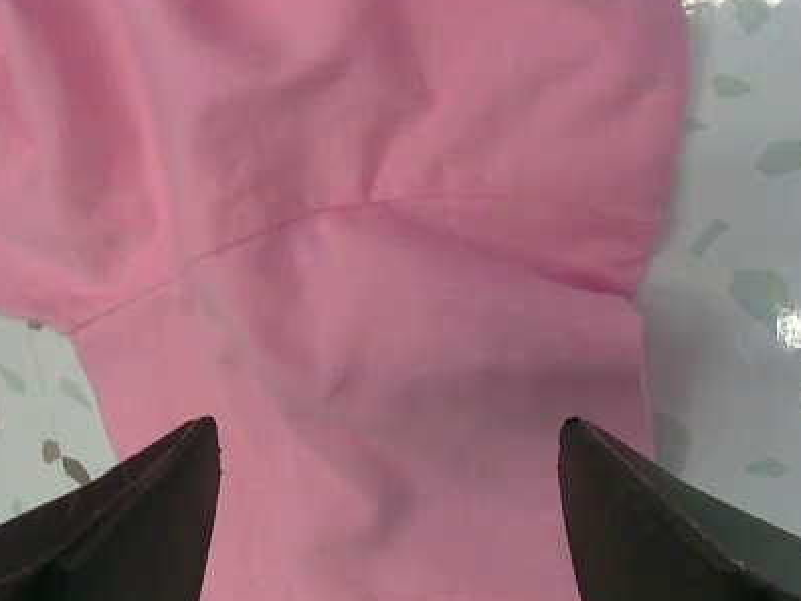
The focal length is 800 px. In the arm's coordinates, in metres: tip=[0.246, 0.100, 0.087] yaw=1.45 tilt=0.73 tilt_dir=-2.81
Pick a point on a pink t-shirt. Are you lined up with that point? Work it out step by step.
Pink t-shirt: pixel (304, 124)
Spot straight below the gripper: (484, 355)
Error right in the image ≈ -0.051 m
Error up in the image ≈ 0.059 m
Image right, in the arm's axes = (cos(yaw), sin(yaw)) = (cos(1.45), sin(1.45)) = (0.121, 0.993)
Image up, in the arm's axes = (-sin(yaw), cos(yaw)) = (-0.993, 0.121)
Move = error right * image right + error up * image up = -0.051 * (0.121, 0.993) + 0.059 * (-0.993, 0.121) = (-0.065, -0.044) m
Goal = tip + move = (0.246, 0.100) + (-0.065, -0.044) = (0.181, 0.056) m
Distance to move = sqrt((-0.065)^2 + (-0.044)^2) = 0.078 m
Lined up (within 0.02 m)? 0.078 >= 0.02, so no
